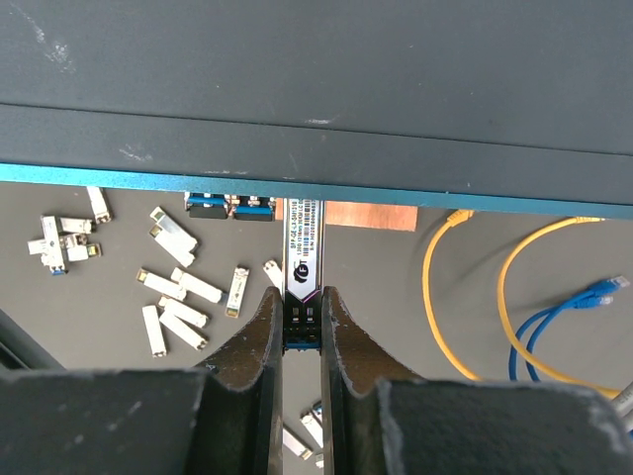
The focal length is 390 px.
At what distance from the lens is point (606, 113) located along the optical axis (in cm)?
11.9

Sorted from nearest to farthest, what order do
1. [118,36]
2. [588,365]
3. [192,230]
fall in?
[118,36] < [192,230] < [588,365]

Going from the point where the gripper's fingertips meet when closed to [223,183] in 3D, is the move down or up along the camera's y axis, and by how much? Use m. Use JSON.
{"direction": "up", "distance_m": 0.037}

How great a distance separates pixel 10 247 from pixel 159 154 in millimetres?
401

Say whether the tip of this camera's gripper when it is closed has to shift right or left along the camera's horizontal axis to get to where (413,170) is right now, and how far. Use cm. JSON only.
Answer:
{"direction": "right", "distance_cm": 3.3}

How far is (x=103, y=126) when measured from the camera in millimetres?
106

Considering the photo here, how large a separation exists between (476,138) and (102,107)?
0.108m

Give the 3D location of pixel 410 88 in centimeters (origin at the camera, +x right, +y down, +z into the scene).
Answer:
(2.7, -4.4, 11.2)

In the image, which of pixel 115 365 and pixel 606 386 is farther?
pixel 606 386

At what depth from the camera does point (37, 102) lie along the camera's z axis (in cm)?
10.3

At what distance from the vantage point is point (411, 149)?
11.5cm

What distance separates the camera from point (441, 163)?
0.382ft

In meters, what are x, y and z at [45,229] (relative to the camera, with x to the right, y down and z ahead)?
(-0.272, -0.012, 0.386)

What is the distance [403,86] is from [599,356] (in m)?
0.497

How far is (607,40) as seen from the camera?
11.6 cm

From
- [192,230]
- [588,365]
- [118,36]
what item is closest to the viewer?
[118,36]

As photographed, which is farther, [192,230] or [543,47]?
[192,230]

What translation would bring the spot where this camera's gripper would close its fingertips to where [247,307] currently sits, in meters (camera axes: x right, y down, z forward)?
(-0.071, 0.052, 0.271)

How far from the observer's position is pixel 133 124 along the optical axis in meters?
0.106

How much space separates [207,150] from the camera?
0.359ft

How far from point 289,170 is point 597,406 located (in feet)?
0.301

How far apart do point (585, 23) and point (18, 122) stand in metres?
0.164

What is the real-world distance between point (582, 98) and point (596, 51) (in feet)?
0.045

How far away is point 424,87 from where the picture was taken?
0.369 ft

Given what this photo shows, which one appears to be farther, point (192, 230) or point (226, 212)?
point (192, 230)

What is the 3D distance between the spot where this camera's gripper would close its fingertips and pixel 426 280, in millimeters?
261

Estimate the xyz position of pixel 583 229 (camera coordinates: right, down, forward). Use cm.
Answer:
(30.3, -1.3, 43.7)
